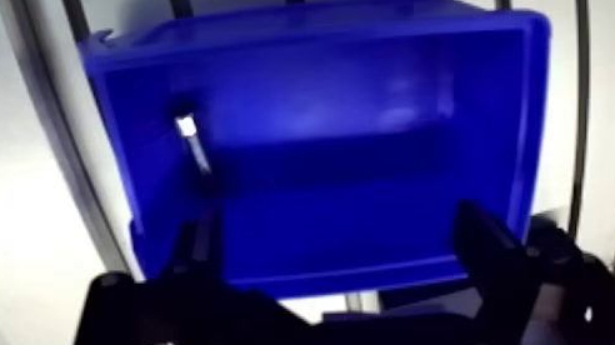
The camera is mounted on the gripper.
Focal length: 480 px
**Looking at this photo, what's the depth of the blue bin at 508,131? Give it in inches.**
Its depth is about 6.8 inches.

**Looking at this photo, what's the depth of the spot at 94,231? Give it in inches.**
Its depth is about 9.4 inches.

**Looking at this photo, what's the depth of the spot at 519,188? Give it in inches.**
Its depth is about 6.8 inches.

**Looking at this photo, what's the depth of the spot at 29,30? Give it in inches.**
Its depth is about 7.6 inches.

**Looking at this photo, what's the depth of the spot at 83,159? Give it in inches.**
Its depth is about 9.0 inches.

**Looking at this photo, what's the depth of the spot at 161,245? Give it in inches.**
Its depth is about 8.1 inches.

